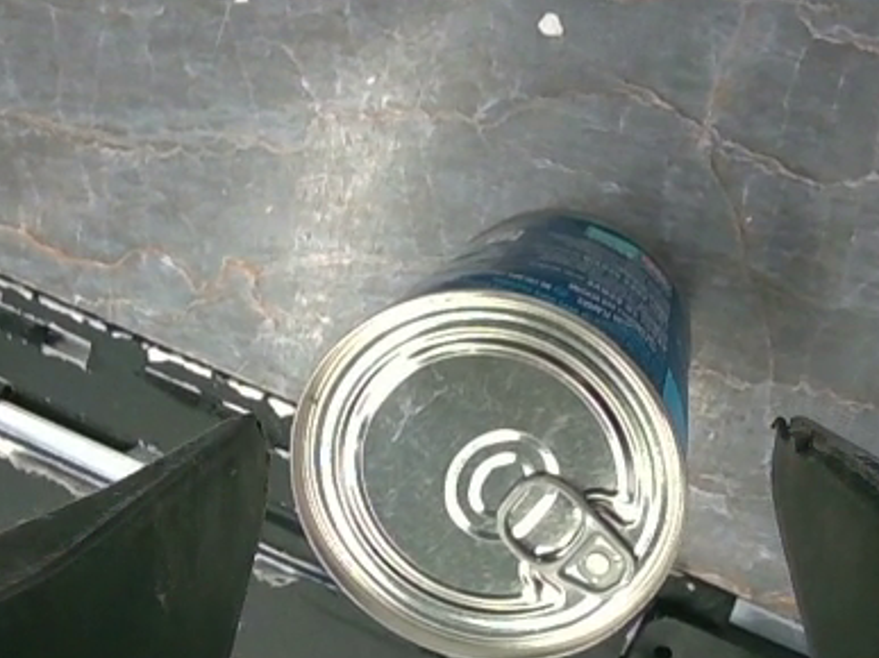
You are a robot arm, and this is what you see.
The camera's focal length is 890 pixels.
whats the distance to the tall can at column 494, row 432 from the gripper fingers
The Euclidean distance from the gripper fingertips to the tall can at column 494, row 432 is 4 centimetres.
